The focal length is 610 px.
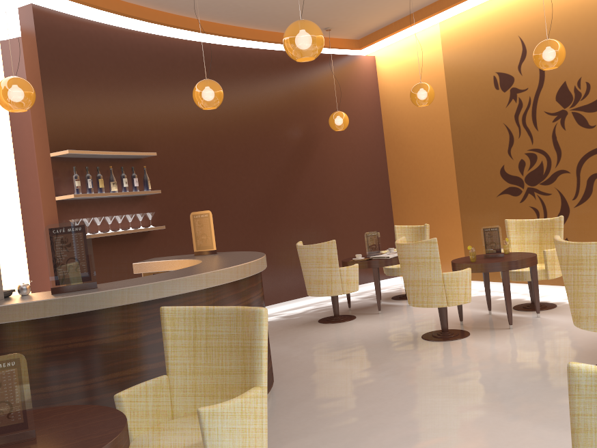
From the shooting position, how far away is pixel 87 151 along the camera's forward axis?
20.7 feet

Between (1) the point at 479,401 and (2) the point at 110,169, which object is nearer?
(1) the point at 479,401

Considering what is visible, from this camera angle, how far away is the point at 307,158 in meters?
9.20

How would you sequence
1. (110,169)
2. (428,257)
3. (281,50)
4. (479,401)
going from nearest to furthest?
(479,401) < (428,257) < (110,169) < (281,50)

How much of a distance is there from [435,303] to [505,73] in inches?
146

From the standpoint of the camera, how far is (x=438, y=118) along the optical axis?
8932mm

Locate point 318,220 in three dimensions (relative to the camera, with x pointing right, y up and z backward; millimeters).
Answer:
(310, 58, -9284)

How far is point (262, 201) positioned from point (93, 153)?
2854 millimetres

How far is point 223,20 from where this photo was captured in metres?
7.95

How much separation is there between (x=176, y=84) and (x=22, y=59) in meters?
1.79

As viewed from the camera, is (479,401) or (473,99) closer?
(479,401)

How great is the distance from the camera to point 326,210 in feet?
30.8

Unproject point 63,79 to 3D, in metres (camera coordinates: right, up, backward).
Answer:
(-2.48, 1.53, -6.44)

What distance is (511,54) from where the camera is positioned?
769 cm

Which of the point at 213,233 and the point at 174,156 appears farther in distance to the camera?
the point at 174,156

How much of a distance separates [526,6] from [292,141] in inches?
144

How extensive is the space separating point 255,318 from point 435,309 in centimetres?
517

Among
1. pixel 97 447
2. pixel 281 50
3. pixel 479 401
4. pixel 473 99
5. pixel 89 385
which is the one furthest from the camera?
pixel 281 50

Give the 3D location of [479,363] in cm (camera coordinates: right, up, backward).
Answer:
(149, -115, -496)

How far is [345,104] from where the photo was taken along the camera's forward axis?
9667 millimetres

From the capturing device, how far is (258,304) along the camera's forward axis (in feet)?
14.9

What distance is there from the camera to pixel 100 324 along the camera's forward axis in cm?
352

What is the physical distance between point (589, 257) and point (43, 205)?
512 cm
